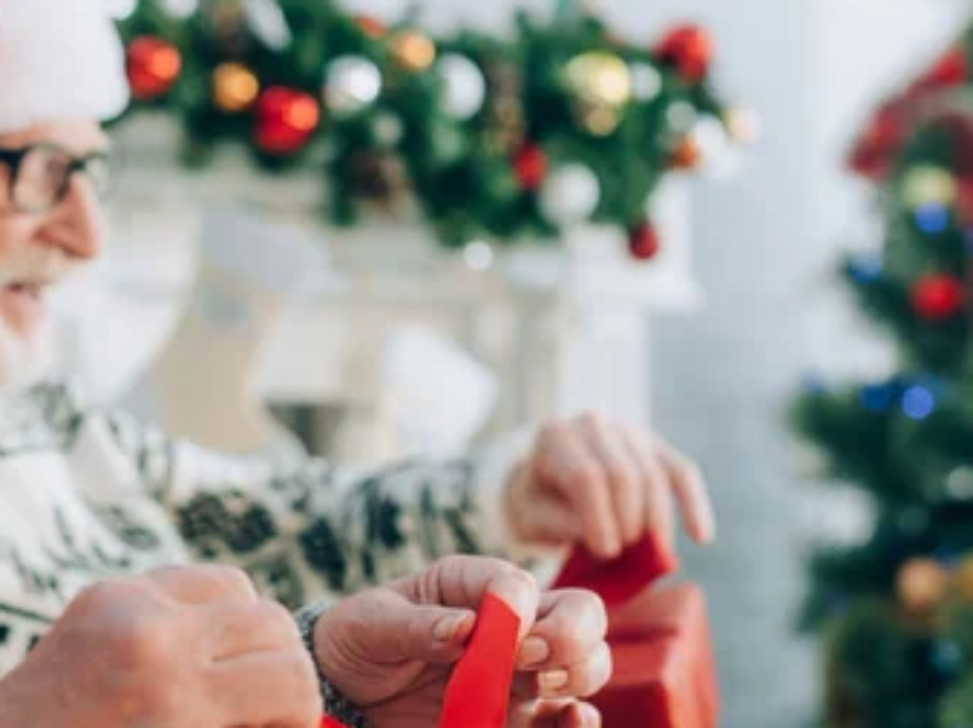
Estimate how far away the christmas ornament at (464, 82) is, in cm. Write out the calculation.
Opposite edges: (461, 54), (461, 121)
Real size ≈ 9.9 cm
Size in pixels = 121 - 54 = 67 px
Focal length ≈ 1860 px
Depth = focal length * real size / size in pixels = 1860 * 9.9 / 67 = 274.8 cm
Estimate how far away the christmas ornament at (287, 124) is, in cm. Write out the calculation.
Opposite edges: (284, 86), (284, 155)
Real size ≈ 9.9 cm
Size in pixels = 155 - 86 = 69 px
Depth = focal length * real size / size in pixels = 1860 * 9.9 / 69 = 266.9 cm
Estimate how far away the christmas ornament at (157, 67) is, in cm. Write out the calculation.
Opposite edges: (147, 34), (147, 100)
Real size ≈ 9.3 cm
Size in pixels = 100 - 34 = 66 px
Depth = focal length * real size / size in pixels = 1860 * 9.3 / 66 = 262.1 cm
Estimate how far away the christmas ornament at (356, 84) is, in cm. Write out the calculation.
Opposite edges: (350, 54), (350, 115)
Real size ≈ 8.7 cm
Size in pixels = 115 - 54 = 61 px
Depth = focal length * real size / size in pixels = 1860 * 8.7 / 61 = 265.3 cm
